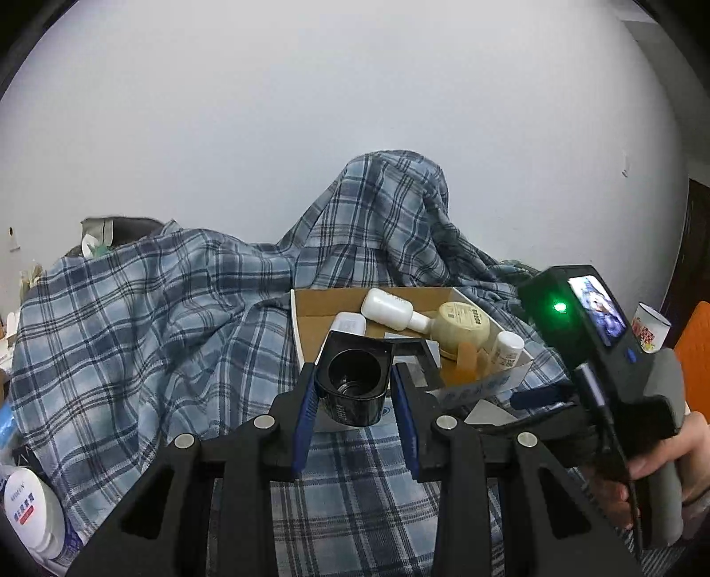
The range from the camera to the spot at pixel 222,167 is 39.7 centimeters.
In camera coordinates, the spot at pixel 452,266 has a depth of 44.1 centimeters.
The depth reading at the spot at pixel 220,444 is 6.8 centimeters.
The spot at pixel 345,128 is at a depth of 41.9 centimeters.
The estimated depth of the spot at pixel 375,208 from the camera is 34.8 centimeters.
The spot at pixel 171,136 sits 33.7 centimeters from the camera.
